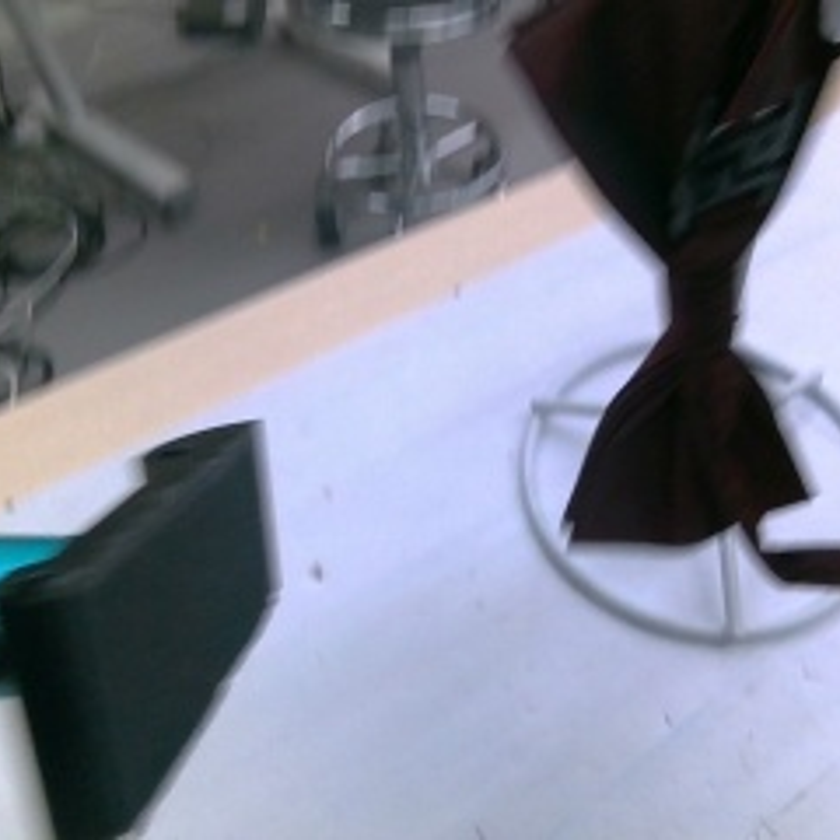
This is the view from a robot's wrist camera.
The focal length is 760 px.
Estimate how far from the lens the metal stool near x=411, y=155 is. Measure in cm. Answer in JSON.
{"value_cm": 128.9}
